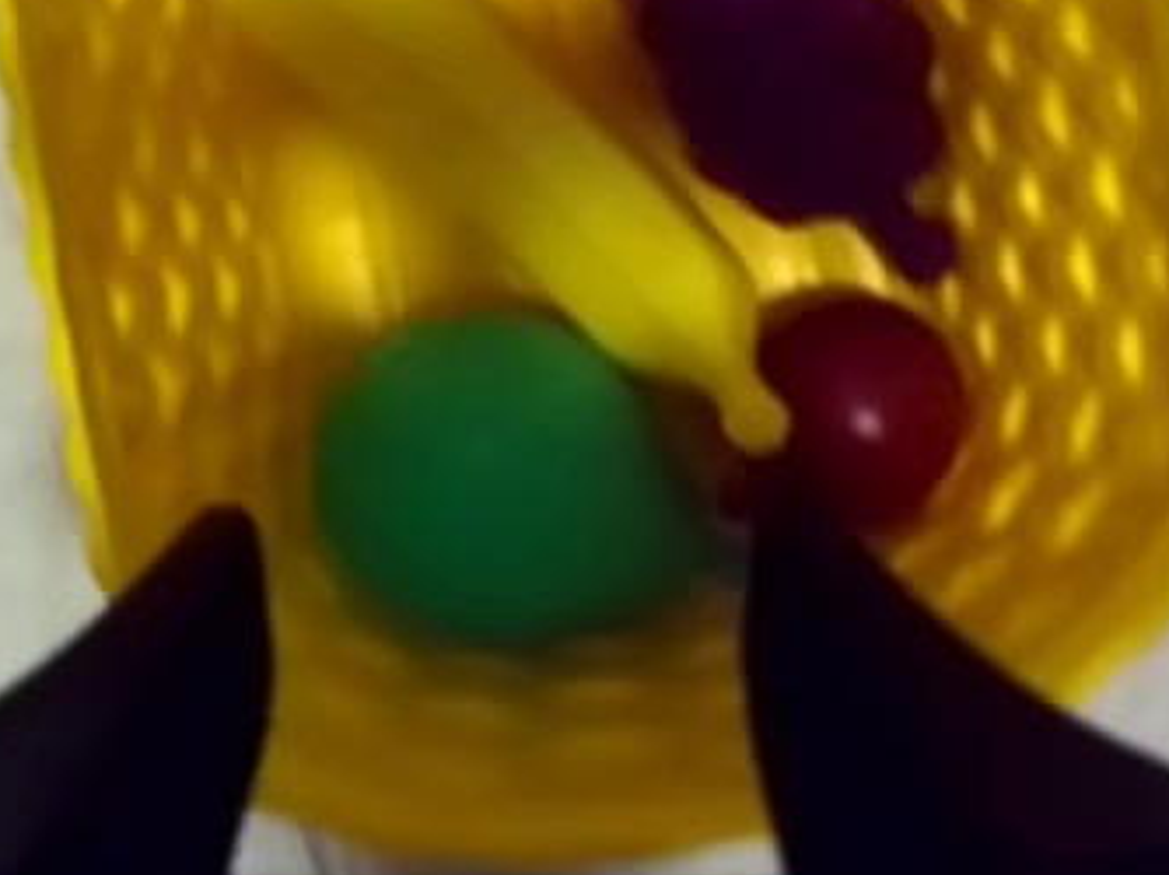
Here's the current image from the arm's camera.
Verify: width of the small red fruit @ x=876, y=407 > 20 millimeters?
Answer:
yes
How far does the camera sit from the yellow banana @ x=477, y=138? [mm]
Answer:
approx. 249 millimeters
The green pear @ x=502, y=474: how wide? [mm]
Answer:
approx. 66 millimeters
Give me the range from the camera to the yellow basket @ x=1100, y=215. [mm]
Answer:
approx. 235 millimeters
